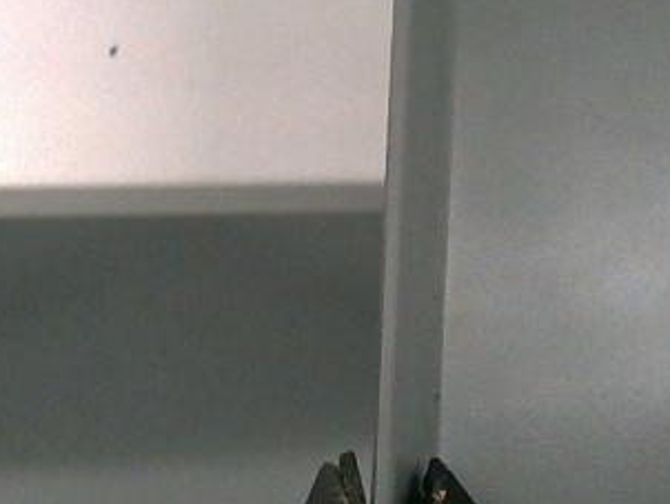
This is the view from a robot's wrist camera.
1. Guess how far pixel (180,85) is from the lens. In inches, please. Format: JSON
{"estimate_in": 10.5}
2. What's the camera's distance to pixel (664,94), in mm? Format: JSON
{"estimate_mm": 121}
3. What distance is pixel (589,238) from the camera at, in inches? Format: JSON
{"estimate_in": 4.5}
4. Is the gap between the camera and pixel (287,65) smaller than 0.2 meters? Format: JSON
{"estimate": false}
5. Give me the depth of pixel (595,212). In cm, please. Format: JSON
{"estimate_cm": 11.7}
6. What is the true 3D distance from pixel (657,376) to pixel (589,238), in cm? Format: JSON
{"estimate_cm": 1.9}
